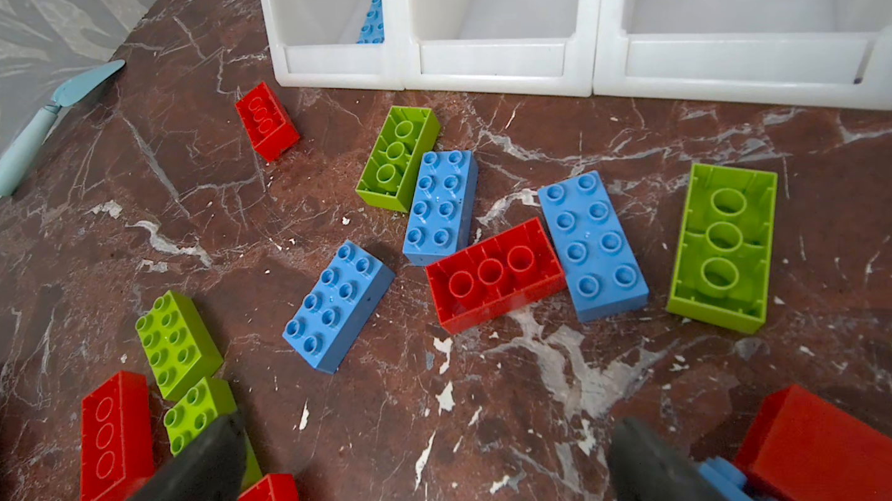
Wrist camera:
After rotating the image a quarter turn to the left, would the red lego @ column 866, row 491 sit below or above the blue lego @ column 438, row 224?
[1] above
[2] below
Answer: 1
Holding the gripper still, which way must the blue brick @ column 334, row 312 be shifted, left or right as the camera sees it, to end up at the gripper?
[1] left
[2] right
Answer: 2
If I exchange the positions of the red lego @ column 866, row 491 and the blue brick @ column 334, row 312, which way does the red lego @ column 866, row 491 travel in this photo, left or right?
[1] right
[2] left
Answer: 2
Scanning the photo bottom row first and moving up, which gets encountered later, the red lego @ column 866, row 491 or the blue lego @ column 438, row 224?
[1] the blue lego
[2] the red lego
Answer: 1
